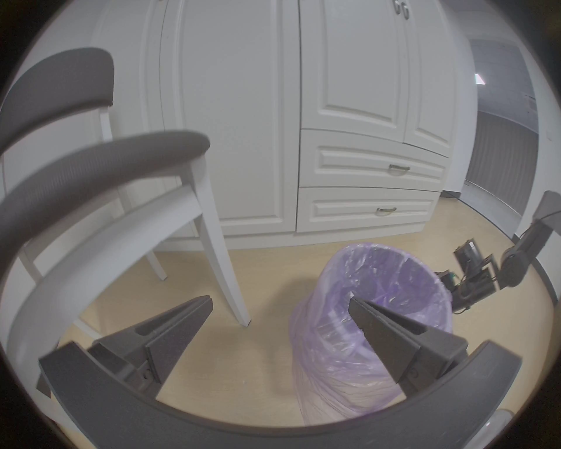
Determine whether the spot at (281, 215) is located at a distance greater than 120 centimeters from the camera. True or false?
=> False
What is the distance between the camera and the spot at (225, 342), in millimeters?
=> 318 millimeters
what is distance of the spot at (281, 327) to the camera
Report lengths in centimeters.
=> 36.0 centimeters
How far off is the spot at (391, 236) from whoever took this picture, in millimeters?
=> 682 millimeters
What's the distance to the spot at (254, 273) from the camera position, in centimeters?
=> 52.0 centimeters
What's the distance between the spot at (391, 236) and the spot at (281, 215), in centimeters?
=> 60.3 centimeters
